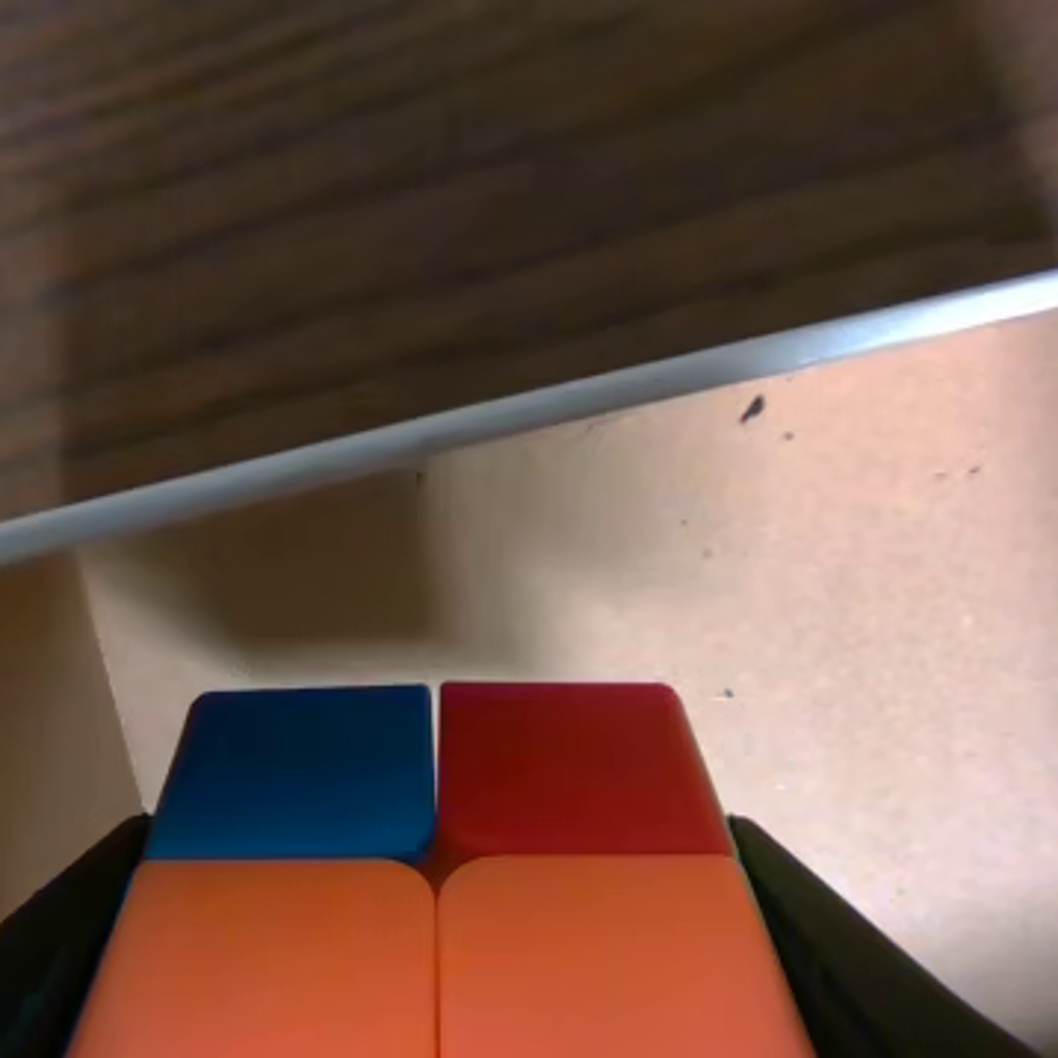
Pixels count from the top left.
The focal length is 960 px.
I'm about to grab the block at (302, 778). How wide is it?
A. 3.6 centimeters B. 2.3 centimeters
B

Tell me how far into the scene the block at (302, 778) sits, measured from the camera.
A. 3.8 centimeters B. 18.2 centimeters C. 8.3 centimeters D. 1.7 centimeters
C

